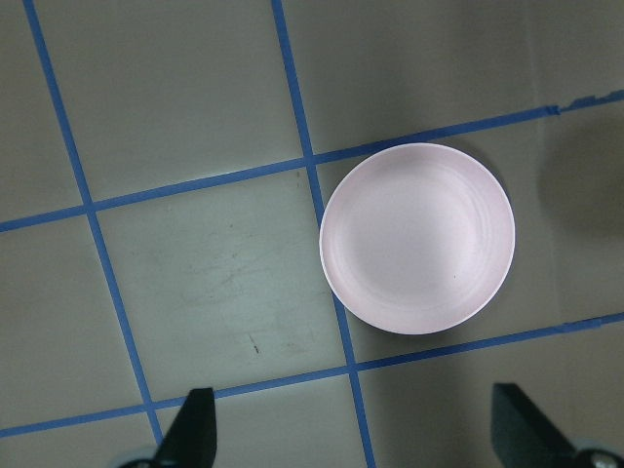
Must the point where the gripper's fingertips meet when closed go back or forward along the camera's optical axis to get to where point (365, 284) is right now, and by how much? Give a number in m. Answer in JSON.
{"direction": "forward", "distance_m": 0.329}

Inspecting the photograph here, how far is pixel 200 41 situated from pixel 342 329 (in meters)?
0.34

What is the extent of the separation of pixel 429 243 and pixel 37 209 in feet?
1.39

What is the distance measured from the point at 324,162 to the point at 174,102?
16.5 centimetres

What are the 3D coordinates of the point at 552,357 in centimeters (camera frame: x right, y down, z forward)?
(26.8, 14.1, 51.1)

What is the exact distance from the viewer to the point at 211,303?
1.648 ft

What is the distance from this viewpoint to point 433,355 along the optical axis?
51.2 centimetres

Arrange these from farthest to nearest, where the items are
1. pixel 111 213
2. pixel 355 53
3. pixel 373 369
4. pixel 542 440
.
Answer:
pixel 373 369 → pixel 111 213 → pixel 355 53 → pixel 542 440

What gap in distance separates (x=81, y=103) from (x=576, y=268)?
554 mm

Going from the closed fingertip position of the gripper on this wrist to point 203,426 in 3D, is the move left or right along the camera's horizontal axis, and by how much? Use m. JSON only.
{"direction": "left", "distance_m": 0.045}

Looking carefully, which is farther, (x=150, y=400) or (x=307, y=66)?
(x=150, y=400)

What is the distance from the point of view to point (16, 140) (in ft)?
1.54

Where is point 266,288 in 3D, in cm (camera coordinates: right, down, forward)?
(-5.5, 6.1, 49.8)

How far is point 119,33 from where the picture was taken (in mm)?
450

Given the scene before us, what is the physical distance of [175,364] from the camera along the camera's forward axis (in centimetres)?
51.6

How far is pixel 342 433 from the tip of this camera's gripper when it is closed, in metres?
0.41

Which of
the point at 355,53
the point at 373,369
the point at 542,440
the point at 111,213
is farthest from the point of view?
the point at 373,369

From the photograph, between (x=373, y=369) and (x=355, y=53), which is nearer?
(x=355, y=53)

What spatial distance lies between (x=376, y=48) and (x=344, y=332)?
0.30m

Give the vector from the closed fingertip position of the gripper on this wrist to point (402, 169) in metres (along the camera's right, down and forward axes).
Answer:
(0.077, -0.125, 0.306)

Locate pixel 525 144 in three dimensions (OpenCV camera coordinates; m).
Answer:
(0.216, -0.092, 0.467)

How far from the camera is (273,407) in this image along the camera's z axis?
0.53m

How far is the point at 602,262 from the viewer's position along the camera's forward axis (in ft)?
1.61

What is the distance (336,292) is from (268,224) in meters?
0.10

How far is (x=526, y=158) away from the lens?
0.47 metres

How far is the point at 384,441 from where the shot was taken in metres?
0.53

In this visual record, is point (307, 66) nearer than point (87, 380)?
Yes
